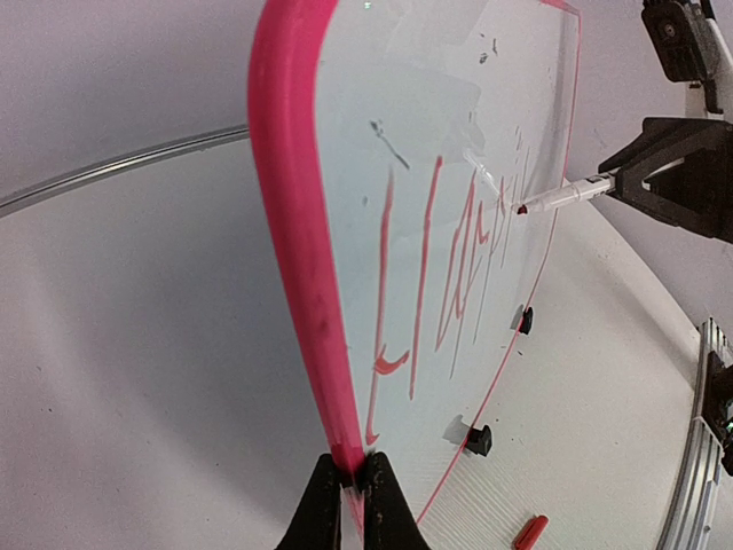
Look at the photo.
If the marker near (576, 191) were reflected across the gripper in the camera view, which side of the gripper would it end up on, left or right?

Left.

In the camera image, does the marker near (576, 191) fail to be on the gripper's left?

Yes.

